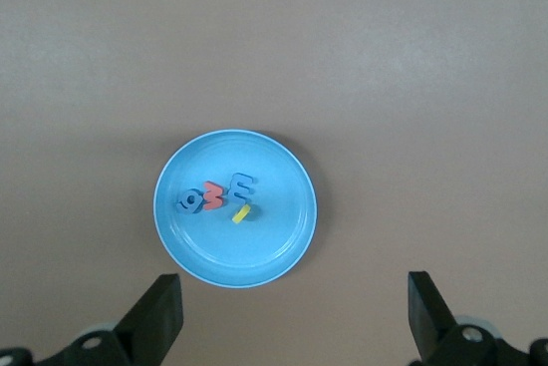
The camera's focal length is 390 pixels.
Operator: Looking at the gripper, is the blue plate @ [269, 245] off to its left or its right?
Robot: left
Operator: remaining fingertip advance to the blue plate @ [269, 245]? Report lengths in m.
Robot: 0.31 m
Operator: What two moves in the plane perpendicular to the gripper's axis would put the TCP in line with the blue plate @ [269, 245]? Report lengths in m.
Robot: left by 0.05 m; down by 0.11 m
